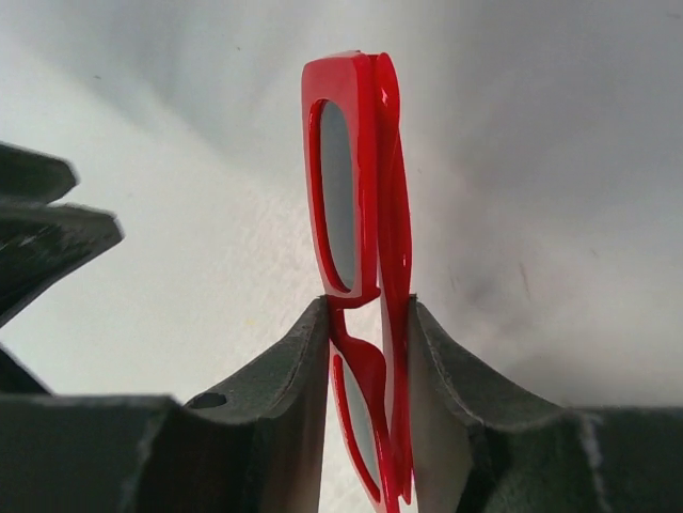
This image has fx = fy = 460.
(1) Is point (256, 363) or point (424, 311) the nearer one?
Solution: Point (256, 363) is nearer.
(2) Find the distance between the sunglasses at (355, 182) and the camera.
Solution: Roughly 116 mm from the viewpoint.
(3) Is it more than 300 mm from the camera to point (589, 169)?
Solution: no
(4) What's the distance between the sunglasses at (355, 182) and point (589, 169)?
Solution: 93 mm
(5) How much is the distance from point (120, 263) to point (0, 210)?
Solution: 119 mm or so.
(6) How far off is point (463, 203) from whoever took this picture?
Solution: Its depth is about 176 mm.
